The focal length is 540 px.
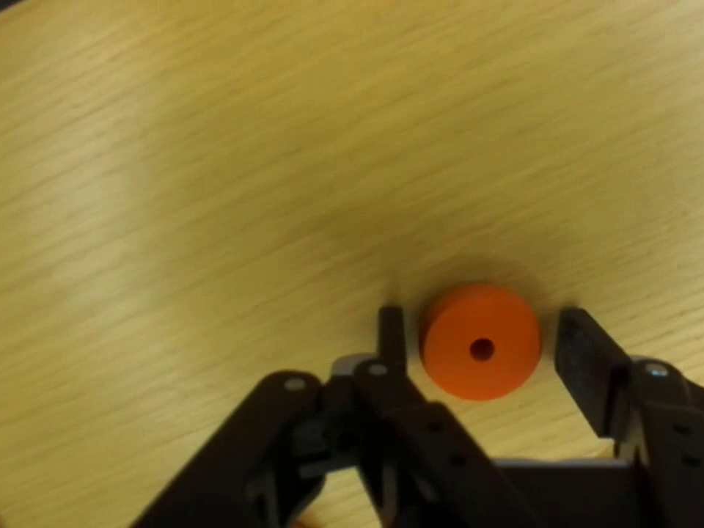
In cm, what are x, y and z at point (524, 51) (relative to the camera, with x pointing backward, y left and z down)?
(-13.9, -4.5, -5.6)

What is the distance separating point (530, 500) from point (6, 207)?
0.16 metres

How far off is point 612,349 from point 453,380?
1.85 inches

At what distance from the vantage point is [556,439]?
0.585ft

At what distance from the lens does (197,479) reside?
9.1 cm

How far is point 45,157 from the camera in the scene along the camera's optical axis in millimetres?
156

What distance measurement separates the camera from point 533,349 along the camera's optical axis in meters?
0.16

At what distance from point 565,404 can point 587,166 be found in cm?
7.8

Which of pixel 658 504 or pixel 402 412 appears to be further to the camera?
pixel 402 412

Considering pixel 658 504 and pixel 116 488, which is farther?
pixel 116 488

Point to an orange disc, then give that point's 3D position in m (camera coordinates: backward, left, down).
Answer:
(480,352), at (-0.160, -0.039, 0.027)

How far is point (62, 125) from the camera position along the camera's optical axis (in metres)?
0.15

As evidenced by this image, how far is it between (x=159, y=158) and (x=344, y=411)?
0.09m

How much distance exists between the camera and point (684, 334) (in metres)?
0.16

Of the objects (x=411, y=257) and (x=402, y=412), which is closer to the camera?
(x=402, y=412)

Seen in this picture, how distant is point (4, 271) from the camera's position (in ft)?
0.55

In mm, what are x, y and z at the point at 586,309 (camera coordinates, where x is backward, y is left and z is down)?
(-162, -72, 14)

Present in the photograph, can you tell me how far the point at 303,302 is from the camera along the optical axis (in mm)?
167
